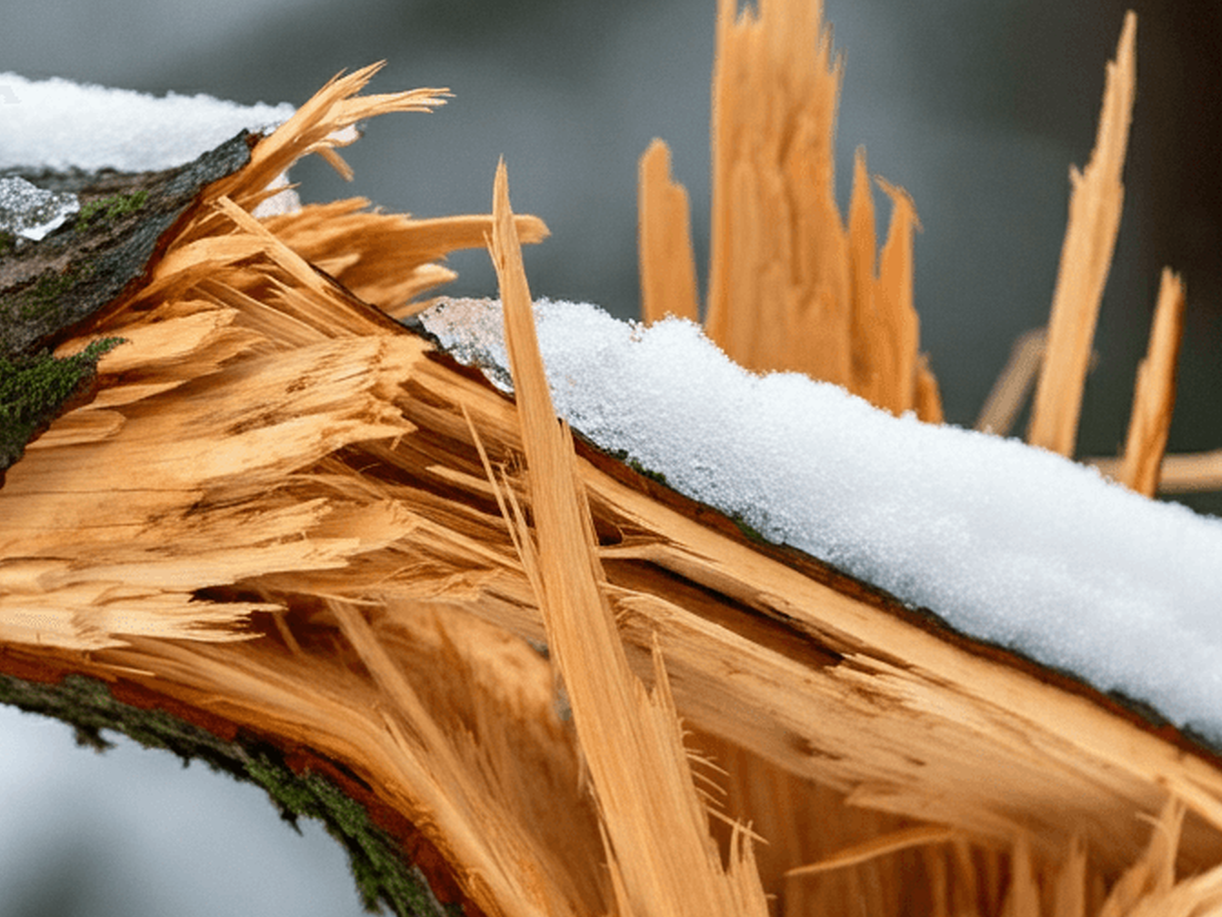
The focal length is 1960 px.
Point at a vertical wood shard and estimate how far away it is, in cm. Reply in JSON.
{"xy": [1084, 261], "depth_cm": 35.7}
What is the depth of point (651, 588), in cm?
28.8
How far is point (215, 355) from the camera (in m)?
0.28
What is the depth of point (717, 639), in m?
0.29
